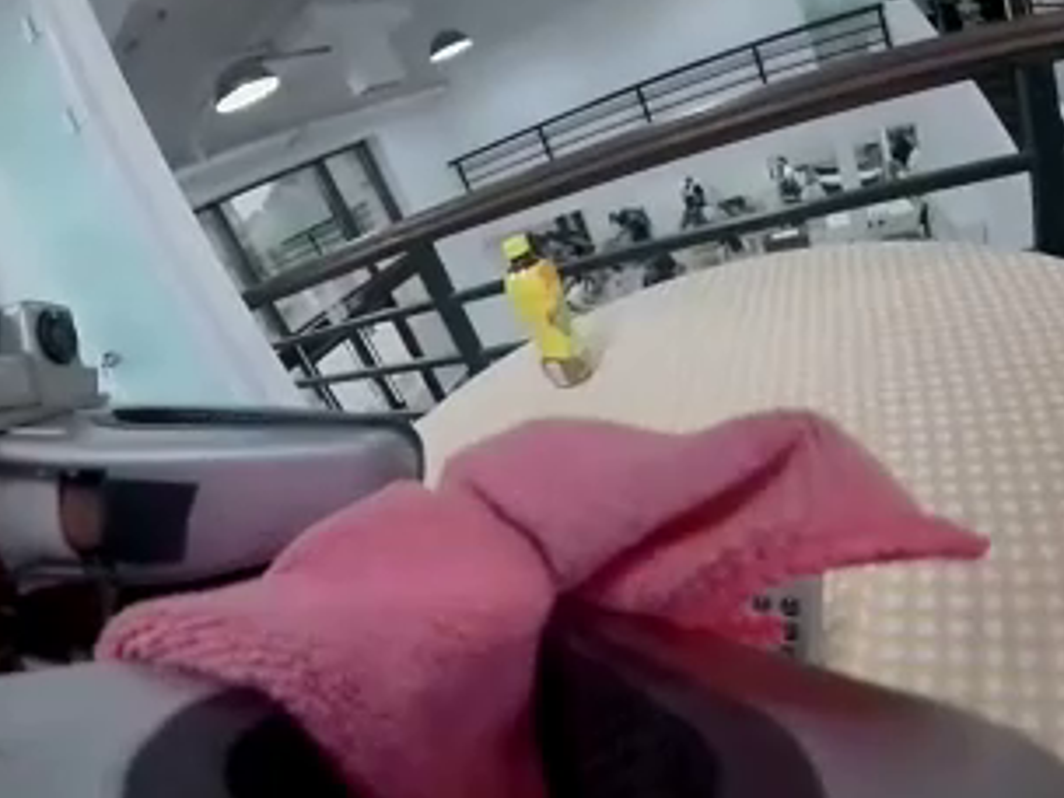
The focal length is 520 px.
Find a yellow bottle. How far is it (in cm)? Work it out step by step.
Position in the image: (537, 288)
Edge pixels: (509, 238), (579, 378)
Span in the image = √((579 − 509)² + (378 − 238)²) = 157 px
Real span ≈ 24.9 cm
Depth = focal length × real span / span in the image = 520 × 24.9 / 157 = 82.5 cm
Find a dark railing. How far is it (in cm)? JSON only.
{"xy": [831, 40], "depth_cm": 633.7}
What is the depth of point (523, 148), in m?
8.88
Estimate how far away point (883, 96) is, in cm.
85.6
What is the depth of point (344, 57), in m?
5.57
